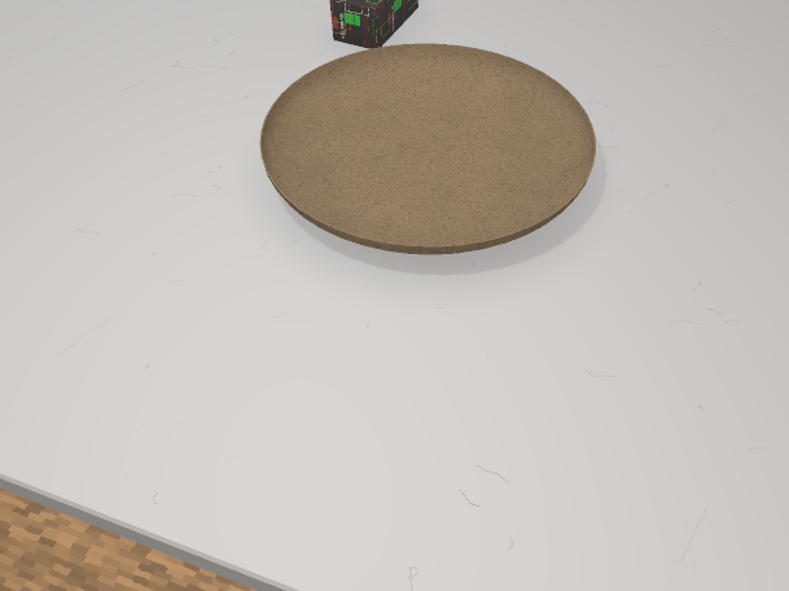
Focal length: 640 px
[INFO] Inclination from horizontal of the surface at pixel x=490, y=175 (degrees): 0°
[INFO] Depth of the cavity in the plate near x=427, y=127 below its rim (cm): 3.3 cm
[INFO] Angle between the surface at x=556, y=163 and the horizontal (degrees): 22°
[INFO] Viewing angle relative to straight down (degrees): 40°
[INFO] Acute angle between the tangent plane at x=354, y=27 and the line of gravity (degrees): 0°
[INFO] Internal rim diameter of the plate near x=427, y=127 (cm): 27.3 cm
